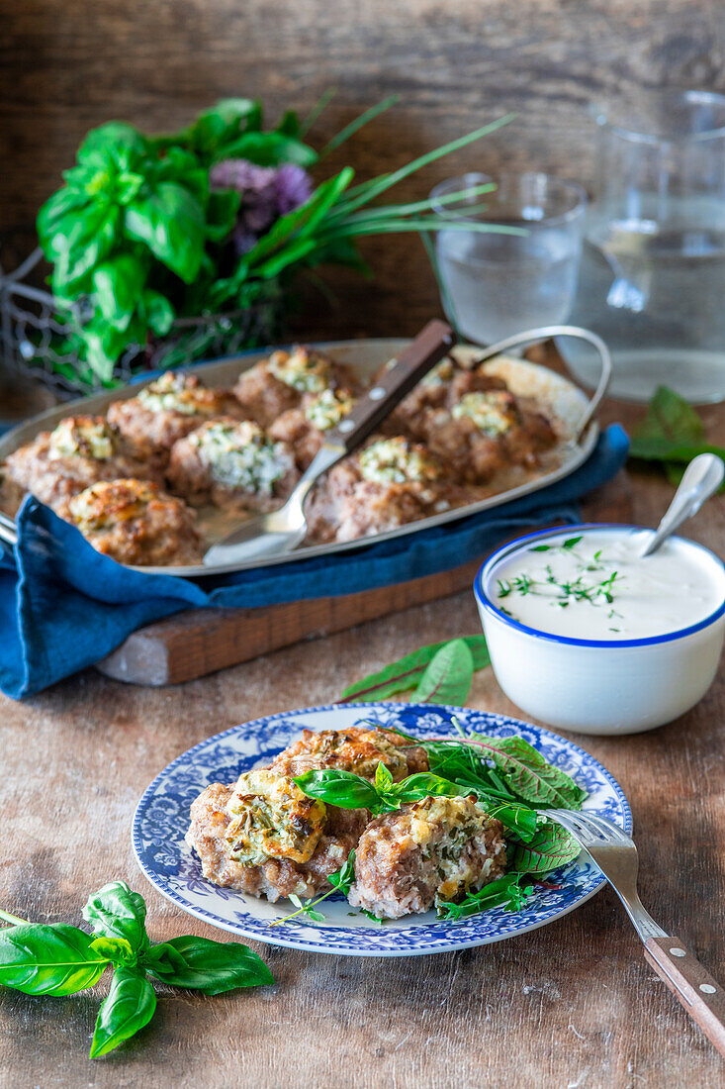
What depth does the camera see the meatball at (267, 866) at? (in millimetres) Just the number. 696
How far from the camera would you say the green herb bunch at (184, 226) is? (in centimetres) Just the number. 106.1
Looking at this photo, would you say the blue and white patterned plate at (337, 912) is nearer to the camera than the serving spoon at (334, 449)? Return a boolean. true
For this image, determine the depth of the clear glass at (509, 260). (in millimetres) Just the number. 1173
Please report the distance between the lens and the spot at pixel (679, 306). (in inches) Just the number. 45.4
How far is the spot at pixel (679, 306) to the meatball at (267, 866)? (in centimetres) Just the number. 57.9
